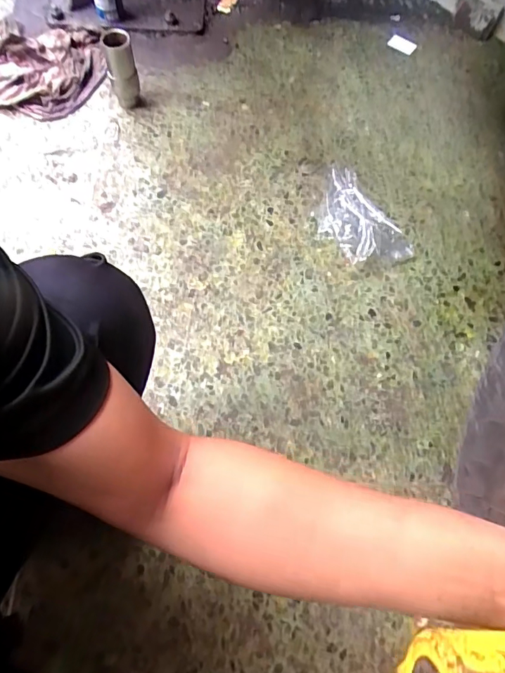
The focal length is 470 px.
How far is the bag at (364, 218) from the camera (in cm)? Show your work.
Endpoints: (330, 166), (407, 260)
Real size: about 23.8 cm
Apparent size = sqrt((407 - 330)^2 + (260 - 166)^2) = 122 px
Distance = focal length * real size / apparent size = 470 * 23.8 / 122 = 91.7 cm
